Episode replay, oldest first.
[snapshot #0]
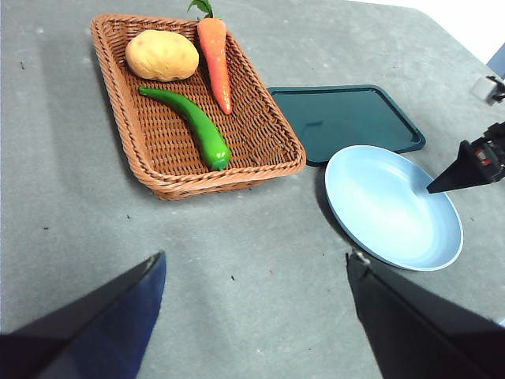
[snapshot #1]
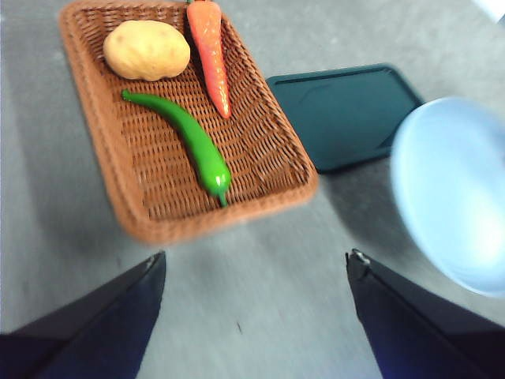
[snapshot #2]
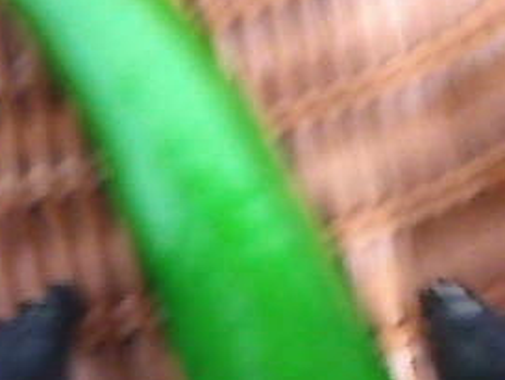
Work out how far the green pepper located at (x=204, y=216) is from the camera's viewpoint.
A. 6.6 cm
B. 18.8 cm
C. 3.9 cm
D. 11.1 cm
D. 11.1 cm
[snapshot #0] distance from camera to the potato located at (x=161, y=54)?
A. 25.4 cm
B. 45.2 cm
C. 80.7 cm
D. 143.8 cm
B. 45.2 cm
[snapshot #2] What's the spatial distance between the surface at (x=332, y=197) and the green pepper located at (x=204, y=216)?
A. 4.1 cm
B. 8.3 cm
A. 4.1 cm
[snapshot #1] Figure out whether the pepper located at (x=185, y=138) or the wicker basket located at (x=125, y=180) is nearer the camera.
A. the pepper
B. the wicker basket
B. the wicker basket
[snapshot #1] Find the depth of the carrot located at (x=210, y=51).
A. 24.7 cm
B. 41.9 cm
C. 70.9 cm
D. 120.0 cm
B. 41.9 cm
